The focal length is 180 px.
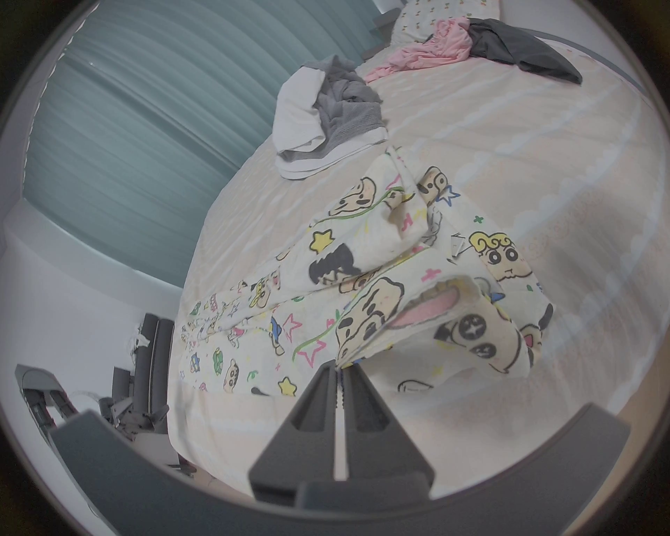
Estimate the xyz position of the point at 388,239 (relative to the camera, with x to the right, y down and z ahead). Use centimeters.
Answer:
(3.2, -1.7, 10.1)

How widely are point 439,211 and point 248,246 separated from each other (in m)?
0.345

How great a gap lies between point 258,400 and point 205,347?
187 millimetres

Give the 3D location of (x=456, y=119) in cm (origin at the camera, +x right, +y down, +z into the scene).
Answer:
(16.1, -19.5, 16.5)

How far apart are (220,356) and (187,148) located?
155.5 centimetres

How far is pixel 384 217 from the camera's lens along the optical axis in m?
0.109

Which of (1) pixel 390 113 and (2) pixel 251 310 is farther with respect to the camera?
(1) pixel 390 113

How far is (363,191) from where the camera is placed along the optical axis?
144mm

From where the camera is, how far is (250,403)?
0.182 metres

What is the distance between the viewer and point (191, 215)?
1.342 metres

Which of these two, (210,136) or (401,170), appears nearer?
(401,170)

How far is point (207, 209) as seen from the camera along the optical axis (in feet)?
4.487

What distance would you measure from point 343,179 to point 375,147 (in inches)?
2.92

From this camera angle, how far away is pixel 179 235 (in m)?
1.421

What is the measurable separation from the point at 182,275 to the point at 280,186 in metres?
2.176

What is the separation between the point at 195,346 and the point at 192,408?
149 mm

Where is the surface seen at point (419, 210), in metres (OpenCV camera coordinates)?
(0.057, -0.039, 0.111)

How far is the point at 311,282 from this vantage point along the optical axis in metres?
0.139

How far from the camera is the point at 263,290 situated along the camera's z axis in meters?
0.201

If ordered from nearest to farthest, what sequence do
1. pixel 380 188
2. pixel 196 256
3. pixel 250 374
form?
pixel 380 188
pixel 250 374
pixel 196 256

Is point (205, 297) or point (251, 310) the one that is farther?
point (205, 297)

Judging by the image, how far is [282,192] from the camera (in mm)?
367

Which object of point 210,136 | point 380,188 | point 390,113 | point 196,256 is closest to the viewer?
point 380,188
